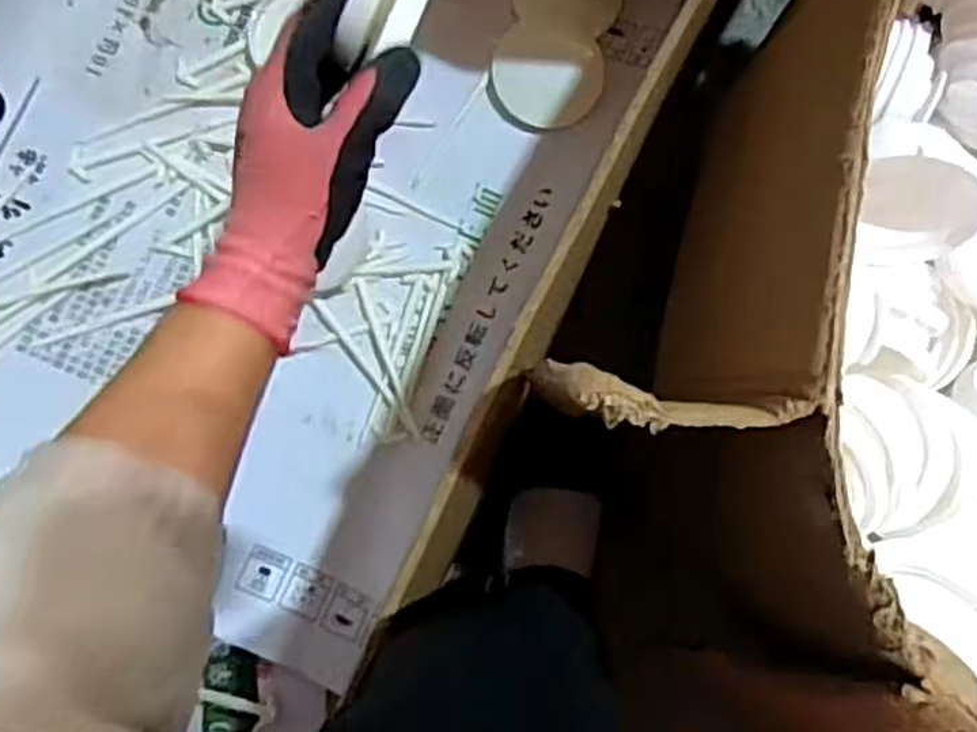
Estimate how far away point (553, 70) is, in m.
0.66
